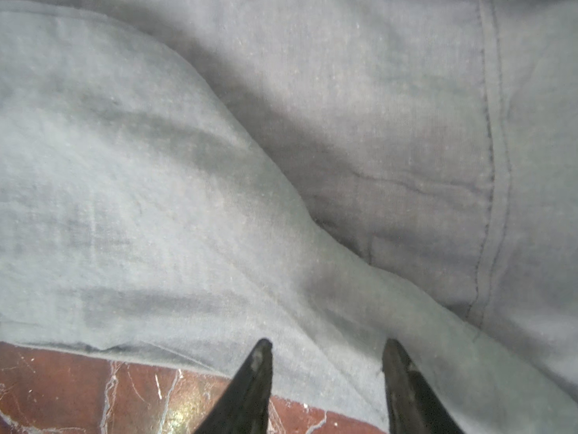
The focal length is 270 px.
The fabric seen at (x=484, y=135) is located 0.106 m from the end effector's fingertips.
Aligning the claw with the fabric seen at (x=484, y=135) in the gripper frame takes 0.071 m right and 0.059 m up.
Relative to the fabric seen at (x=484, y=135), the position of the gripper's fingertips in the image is lower.
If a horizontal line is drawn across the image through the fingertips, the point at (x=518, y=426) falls below it.
